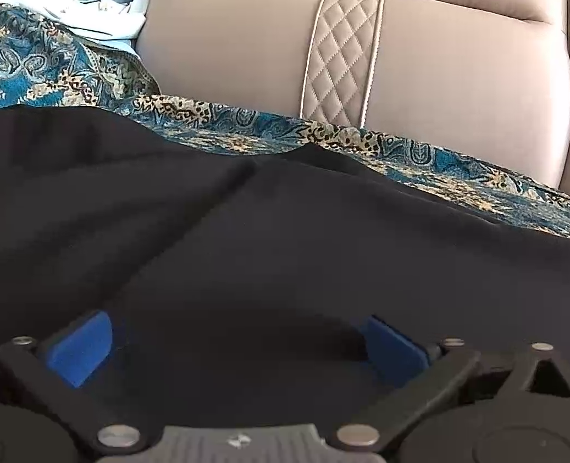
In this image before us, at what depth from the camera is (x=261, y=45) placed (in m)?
0.523

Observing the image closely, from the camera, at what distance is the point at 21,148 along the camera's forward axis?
0.275 metres

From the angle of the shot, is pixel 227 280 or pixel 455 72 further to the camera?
pixel 455 72

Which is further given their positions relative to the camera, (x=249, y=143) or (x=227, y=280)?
(x=249, y=143)

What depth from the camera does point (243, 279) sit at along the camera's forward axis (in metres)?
0.179

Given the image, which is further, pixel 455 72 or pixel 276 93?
pixel 276 93

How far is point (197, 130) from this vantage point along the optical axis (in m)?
0.477

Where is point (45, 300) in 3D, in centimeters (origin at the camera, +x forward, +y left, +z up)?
(15.4, 10.2, -3.1)

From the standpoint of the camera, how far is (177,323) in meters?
0.154

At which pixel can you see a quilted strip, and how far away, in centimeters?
(344, 55), 49.0 centimeters

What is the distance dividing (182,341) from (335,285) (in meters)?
0.071

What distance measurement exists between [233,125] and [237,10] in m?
0.186

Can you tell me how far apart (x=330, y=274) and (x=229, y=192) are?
8.3 centimetres

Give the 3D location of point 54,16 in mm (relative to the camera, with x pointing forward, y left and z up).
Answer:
(491, 343, 328)

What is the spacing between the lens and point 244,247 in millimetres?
196

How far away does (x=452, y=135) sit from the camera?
0.474 m

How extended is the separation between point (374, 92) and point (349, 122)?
5.0 centimetres

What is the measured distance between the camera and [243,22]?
53.2 centimetres
